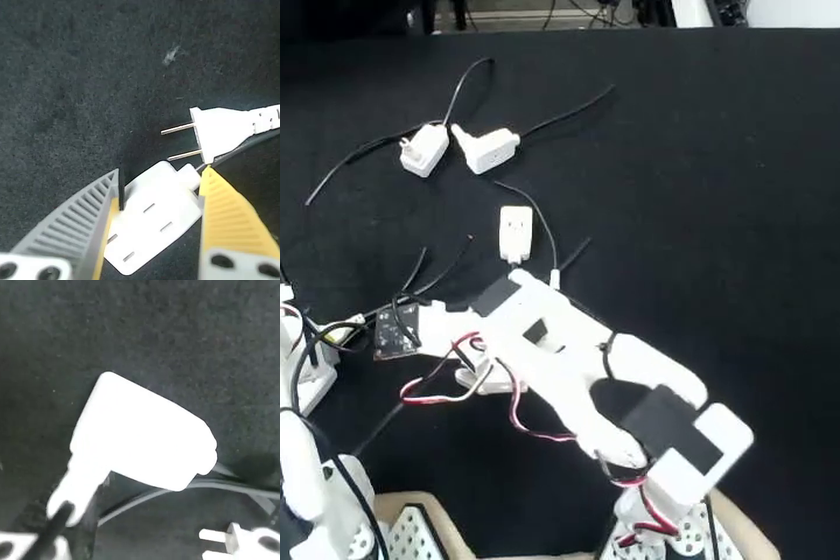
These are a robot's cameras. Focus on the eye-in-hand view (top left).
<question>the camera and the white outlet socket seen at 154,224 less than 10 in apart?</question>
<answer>Yes</answer>
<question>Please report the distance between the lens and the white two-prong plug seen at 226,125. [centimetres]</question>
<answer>11.2 cm</answer>
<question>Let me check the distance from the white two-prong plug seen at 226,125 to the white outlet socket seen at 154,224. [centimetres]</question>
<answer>5.4 cm</answer>
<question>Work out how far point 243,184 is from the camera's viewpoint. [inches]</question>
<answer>5.2 in</answer>
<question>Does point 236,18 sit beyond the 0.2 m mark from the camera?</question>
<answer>No</answer>
